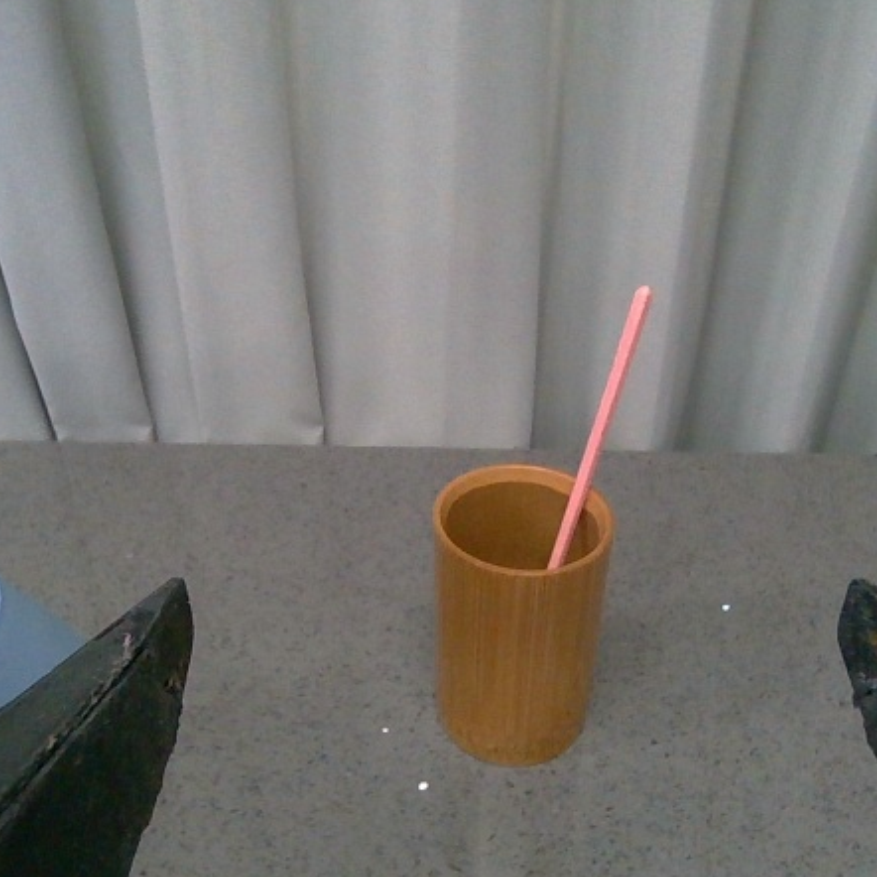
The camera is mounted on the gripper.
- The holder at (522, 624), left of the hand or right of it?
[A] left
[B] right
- [B] right
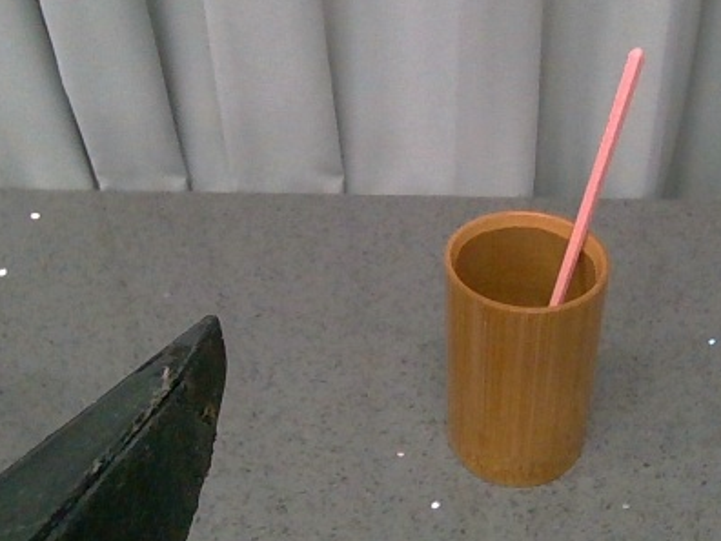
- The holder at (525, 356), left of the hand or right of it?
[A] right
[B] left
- [A] right
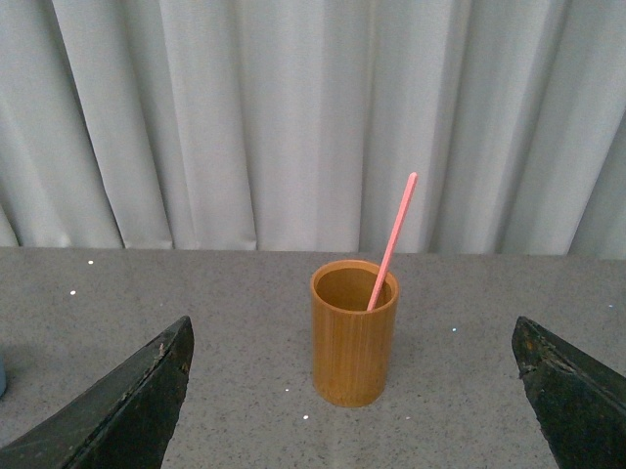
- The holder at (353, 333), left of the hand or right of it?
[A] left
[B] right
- [B] right
